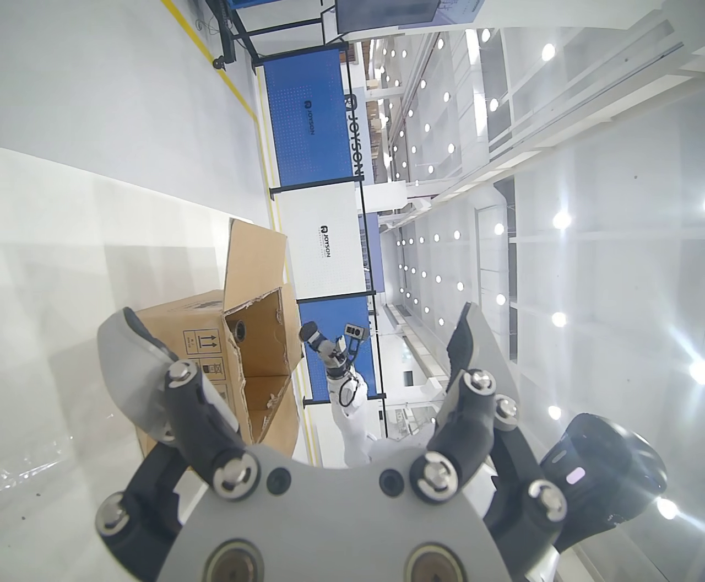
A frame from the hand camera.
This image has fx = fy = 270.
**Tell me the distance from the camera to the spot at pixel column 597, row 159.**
3.01 meters

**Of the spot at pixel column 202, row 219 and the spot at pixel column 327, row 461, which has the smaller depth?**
the spot at pixel column 202, row 219

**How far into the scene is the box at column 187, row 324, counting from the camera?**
0.34 meters

